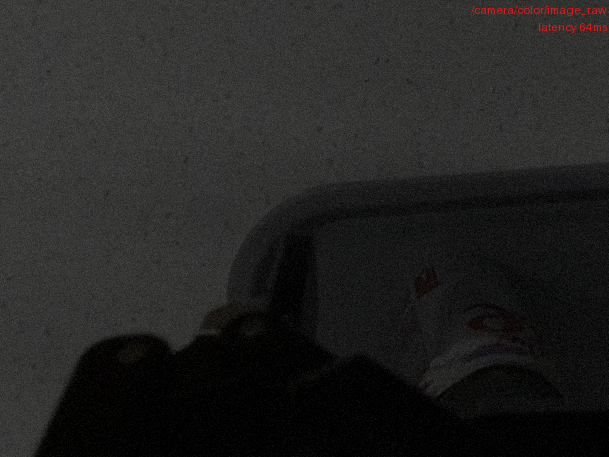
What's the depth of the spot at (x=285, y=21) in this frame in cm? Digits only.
29.2
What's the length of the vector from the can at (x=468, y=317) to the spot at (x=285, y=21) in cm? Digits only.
14.7
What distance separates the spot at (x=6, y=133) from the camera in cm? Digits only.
31.7
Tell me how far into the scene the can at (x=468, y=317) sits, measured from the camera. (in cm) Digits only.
24.4
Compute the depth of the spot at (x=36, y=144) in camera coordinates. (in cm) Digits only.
31.8
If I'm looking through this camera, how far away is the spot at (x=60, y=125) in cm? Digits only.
31.4
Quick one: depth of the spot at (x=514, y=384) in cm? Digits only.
21.3
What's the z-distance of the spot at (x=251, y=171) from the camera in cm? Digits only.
31.3
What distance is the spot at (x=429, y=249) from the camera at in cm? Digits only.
31.5
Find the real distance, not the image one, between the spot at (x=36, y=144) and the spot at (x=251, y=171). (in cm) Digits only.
9.7
